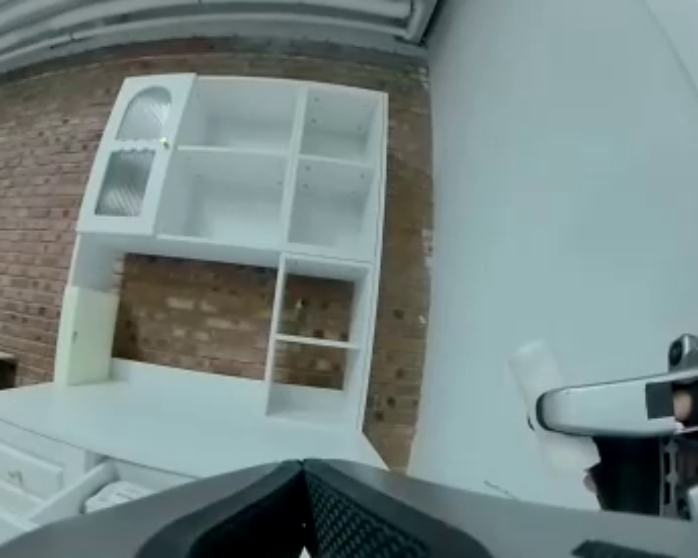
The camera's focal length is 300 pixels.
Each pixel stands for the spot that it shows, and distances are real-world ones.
How far would I have to move to get from point (104, 257) to point (39, 486) in a straight line?

~81.7 centimeters

Depth reading at point (565, 193)?

~64.7 centimeters

What's the depth of point (104, 257) in this frame?

~91.2 centimeters

Not the pixel distance, the real one: how far is point (282, 322) from point (142, 69)?

~151.7 centimeters

Could you estimate how far point (257, 360) is from the camera?

~109.6 centimeters

From the camera's point of view, is point (144, 348) or point (39, 486) farther away?

point (144, 348)

